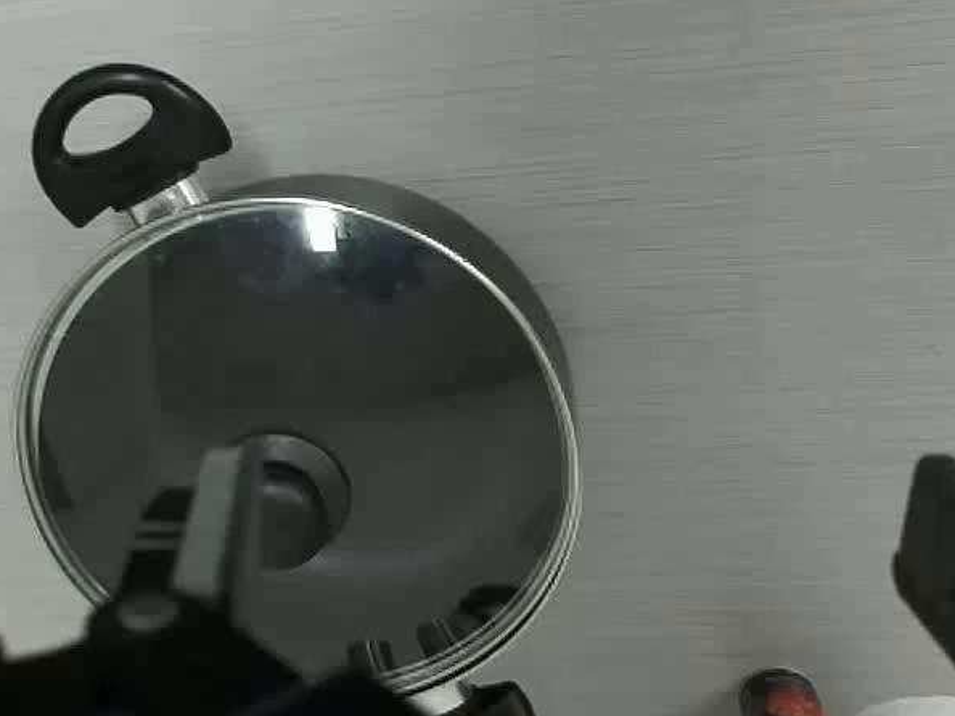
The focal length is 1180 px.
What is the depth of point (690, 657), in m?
0.64
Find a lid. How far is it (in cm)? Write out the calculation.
Position in the image: (278, 322)
Endpoints: (46, 326), (574, 504)
Span in the image = sqrt((574 - 46)^2 + (504 - 326)^2) = 557 px
Physical span ≈ 23.8 cm
Depth = focal length * physical span / span in the image = 1180 * 23.8 / 557 = 50.4 cm
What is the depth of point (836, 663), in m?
0.62
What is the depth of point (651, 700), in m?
0.65
